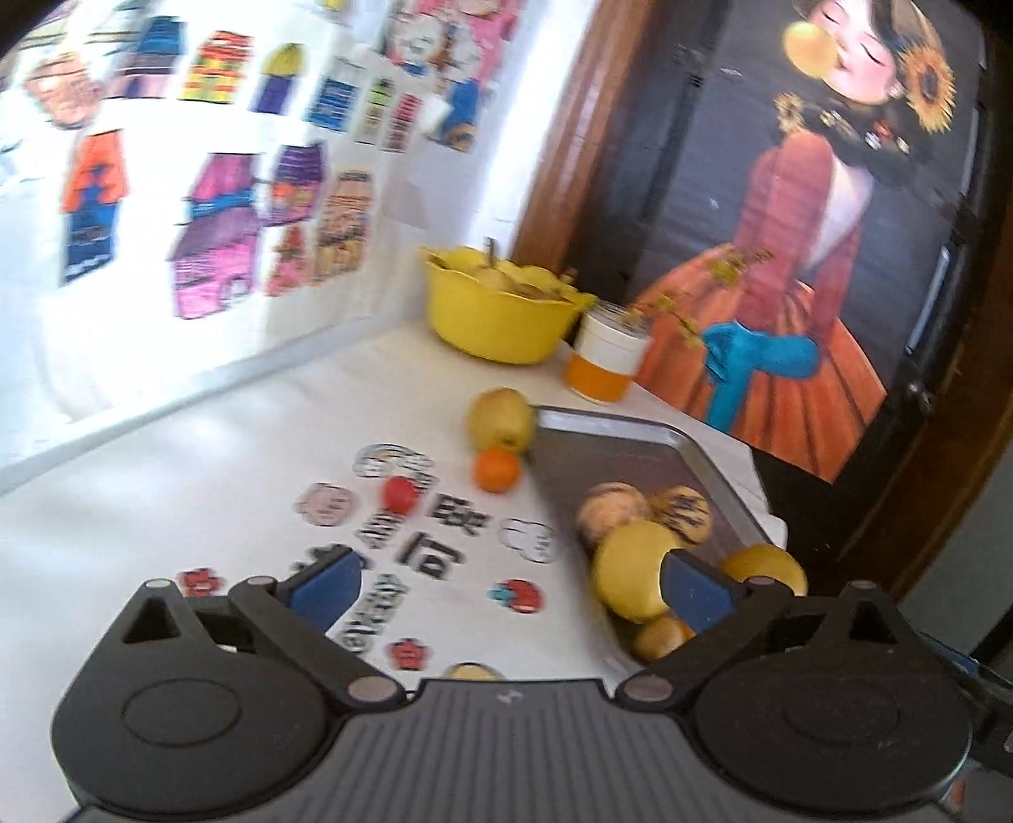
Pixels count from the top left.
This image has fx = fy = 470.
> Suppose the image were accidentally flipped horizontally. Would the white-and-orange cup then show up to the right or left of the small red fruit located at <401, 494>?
left
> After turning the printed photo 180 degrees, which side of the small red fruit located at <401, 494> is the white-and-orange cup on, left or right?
left
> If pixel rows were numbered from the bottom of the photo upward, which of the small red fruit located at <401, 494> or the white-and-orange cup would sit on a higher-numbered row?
the white-and-orange cup
